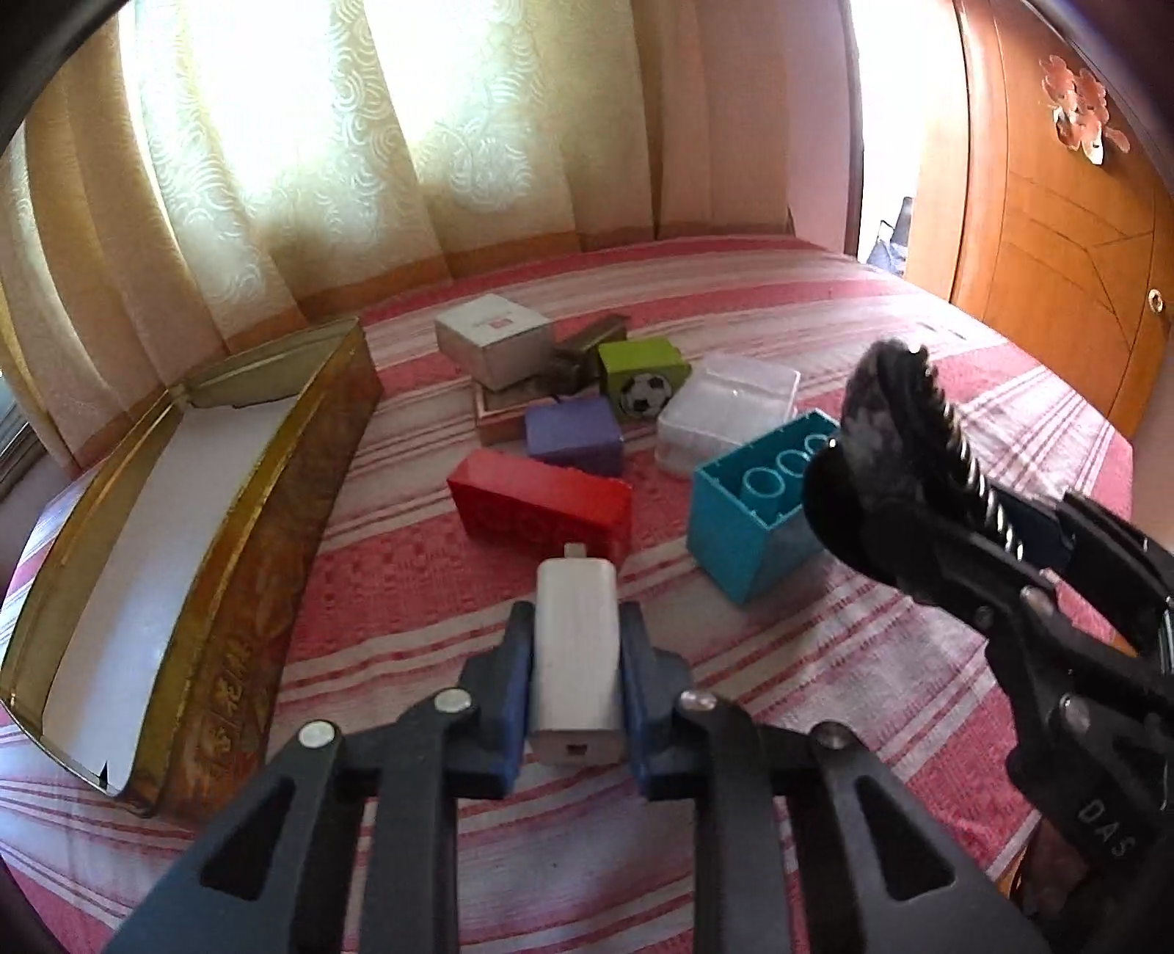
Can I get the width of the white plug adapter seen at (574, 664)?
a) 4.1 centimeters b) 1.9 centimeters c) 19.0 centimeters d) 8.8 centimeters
b) 1.9 centimeters
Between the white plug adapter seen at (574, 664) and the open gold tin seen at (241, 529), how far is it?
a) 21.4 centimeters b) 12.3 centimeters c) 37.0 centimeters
b) 12.3 centimeters
